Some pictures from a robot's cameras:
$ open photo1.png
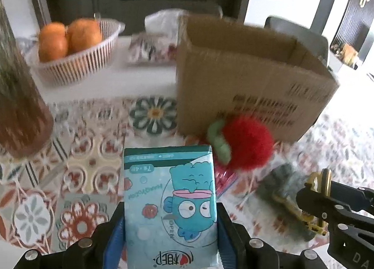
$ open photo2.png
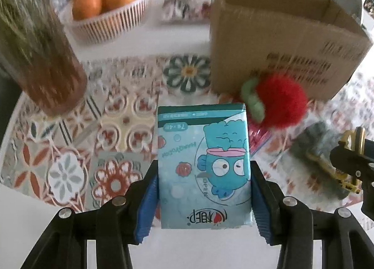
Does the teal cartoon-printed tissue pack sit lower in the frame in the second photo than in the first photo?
No
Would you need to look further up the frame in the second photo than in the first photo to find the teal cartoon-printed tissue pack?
Yes
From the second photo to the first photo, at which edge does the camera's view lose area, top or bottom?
Bottom
